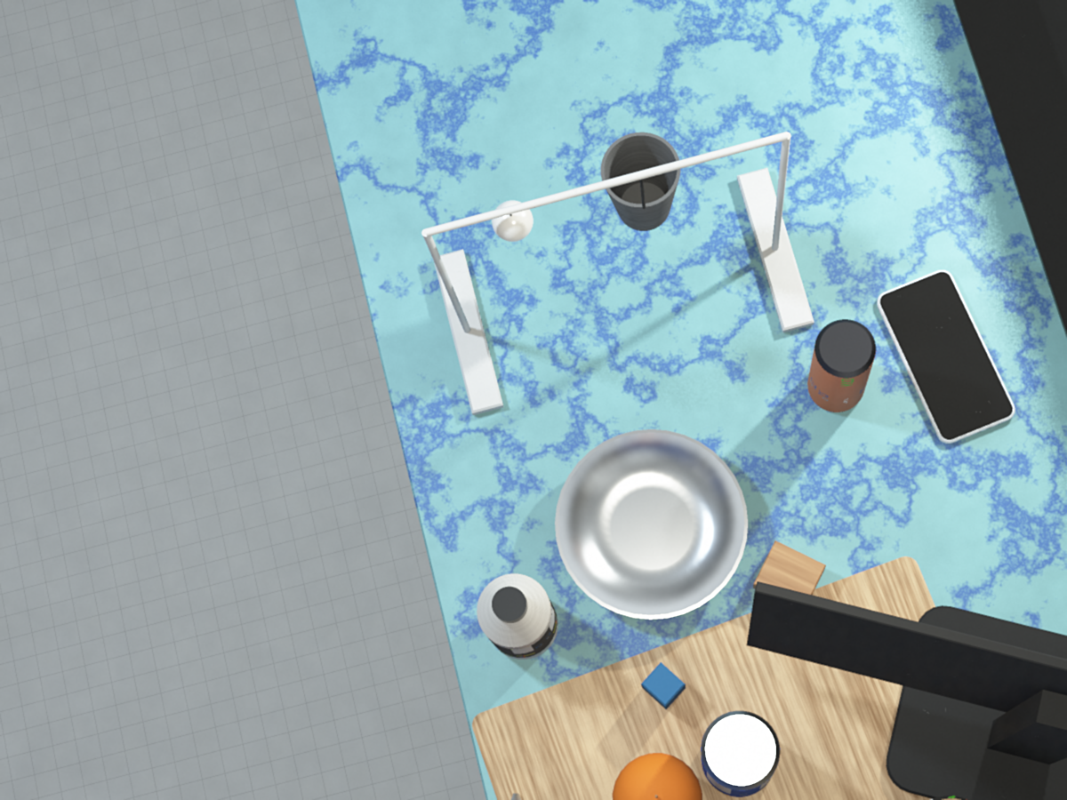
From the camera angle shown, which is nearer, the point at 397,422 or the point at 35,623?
the point at 397,422

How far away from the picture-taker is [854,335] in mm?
1711

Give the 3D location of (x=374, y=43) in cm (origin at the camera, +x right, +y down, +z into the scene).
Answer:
(-15.8, -35.6, 196.4)

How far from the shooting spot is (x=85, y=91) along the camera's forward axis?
112.87 inches

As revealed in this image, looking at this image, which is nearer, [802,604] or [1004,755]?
[802,604]

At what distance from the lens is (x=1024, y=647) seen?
5.757 ft

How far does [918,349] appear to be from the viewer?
1831 mm

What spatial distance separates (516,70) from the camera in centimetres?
194.3

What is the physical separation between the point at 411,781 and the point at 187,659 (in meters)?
0.347

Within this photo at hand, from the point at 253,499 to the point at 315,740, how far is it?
1.117 feet

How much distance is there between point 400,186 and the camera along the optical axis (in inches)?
75.75

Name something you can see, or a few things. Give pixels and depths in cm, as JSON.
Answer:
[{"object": "block", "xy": [790, 570], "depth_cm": 177.4}, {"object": "phone", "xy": [945, 356], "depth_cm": 182.7}]

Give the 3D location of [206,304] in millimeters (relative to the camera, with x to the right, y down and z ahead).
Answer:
(-459, -134, 2770)

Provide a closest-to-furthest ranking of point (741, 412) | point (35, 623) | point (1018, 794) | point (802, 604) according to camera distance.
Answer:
point (802, 604) < point (1018, 794) < point (741, 412) < point (35, 623)

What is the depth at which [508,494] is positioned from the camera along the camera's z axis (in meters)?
1.840

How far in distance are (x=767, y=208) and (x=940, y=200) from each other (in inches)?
6.46

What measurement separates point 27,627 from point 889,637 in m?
1.561

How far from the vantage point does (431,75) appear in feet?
6.397
